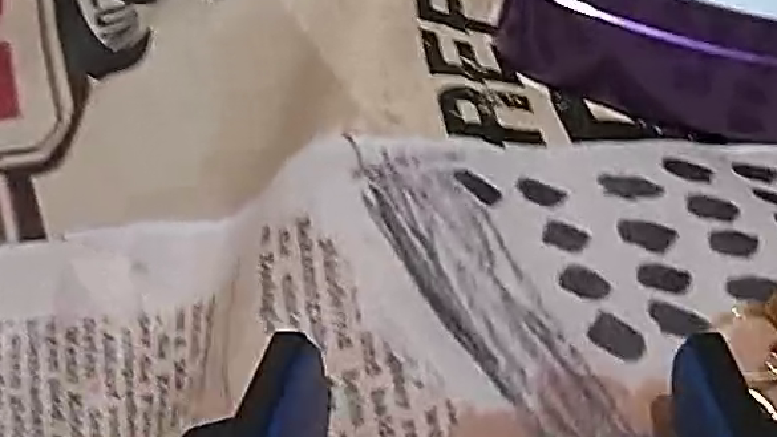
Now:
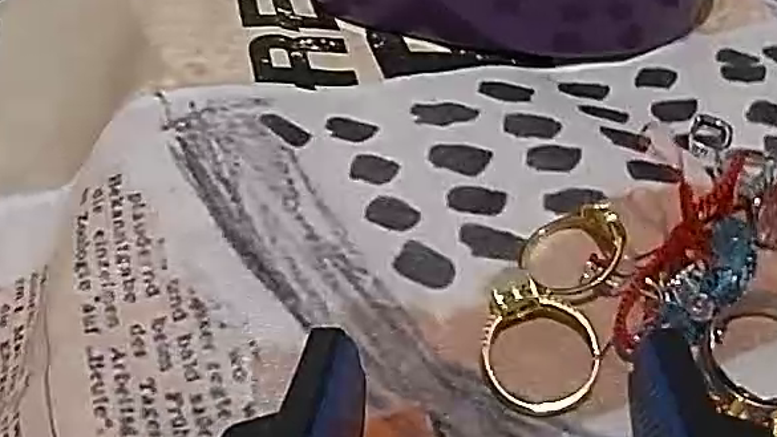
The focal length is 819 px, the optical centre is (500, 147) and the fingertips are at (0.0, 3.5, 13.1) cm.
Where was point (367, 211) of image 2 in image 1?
[561, 278]
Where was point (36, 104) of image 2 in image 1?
[195, 124]
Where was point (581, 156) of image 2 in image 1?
[758, 243]
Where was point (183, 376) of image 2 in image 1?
[377, 432]
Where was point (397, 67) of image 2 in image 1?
[582, 131]
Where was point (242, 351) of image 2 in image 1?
[438, 411]
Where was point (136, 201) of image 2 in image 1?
[327, 248]
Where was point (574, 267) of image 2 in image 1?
[758, 355]
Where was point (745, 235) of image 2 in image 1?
out of view
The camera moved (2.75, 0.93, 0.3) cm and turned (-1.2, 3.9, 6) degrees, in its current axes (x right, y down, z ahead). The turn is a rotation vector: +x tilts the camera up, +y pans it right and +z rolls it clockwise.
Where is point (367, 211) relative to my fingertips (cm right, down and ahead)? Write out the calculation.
In image 1: (561, 278)
Lens distortion: small
Without the rotation = (561, 278) rotated by (1.2, -3.9, -6) degrees = (518, 256)
Parallax in x = 518 - 367 = 151 px
Pixels from centre = 518 - 500 = 18 px
Depth = (focal length · move right - pixels from centre · move ahead) / parallax = (819 · 2.75 - 18 · 0.3) / 151 = (2252.25 - 5.4) / 151 = 2246.85 / 151 = 14.9 cm
Right of the camera = (x - centre x) · depth / focal length = (367 - 500) · 14.9 / 819 = -2.4 cm
Down from the camera = (y - centre y) · depth / focal length = (211 - 147) · 14.9 / 819 = 1.2 cm
Offset = (right, down, depth) - fingertips = (-2.4, 1.2, 14.9) - (0.0, 3.5, 13.1) = (-2.4, -2.3, 1.8) cm
Between the fingers? no
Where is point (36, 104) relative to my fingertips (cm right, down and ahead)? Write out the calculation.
In image 1: (195, 124)
Lens distortion: too large to triangulate
Estimated depth ≈ 16.7 cm
Right of the camera ≈ -10.7 cm
Down from the camera ≈ -1.0 cm
Offset = (right, down, depth) - fingertips = (-10.7, -1.0, 16.7) - (0.0, 3.5, 13.1) = (-10.7, -4.5, 3.6) cm
Between the fingers? no
